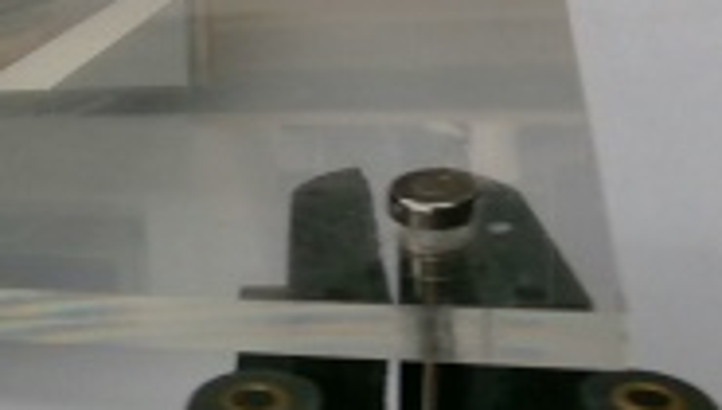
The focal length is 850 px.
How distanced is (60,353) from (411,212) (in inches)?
4.45

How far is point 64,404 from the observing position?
0.161 meters

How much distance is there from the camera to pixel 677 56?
21.6 centimetres

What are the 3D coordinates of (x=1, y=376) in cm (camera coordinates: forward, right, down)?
(16.7, -7.2, 3.4)

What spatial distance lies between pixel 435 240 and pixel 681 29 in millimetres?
169

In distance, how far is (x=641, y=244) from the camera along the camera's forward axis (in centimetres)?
17.3

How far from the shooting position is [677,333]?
157 mm

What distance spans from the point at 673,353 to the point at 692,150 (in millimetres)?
57

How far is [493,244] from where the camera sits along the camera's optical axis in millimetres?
83

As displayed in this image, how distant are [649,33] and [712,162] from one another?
1.99 inches

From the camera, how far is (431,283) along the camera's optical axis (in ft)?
0.261

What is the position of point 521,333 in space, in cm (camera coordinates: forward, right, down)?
(7.4, 1.4, 1.1)

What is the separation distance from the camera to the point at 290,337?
0.250 ft

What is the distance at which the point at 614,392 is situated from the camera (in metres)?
0.071

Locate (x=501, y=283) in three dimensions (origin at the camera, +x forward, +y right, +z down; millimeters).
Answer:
(80, 13, 7)

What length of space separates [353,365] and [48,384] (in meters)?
0.109

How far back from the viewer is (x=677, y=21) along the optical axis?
0.227m
